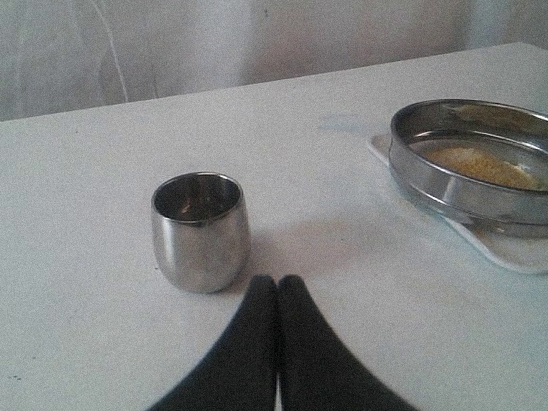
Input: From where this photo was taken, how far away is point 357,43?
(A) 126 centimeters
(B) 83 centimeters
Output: B
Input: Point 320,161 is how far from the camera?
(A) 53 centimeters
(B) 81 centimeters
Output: A
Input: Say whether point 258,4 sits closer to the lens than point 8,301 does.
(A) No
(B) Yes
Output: A
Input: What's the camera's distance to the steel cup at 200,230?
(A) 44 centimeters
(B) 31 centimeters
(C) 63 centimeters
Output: B
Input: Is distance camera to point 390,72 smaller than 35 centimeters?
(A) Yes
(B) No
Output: B
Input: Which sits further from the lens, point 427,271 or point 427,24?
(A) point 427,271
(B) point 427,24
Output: B
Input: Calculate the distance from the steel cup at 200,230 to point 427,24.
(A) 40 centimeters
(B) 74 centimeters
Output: B
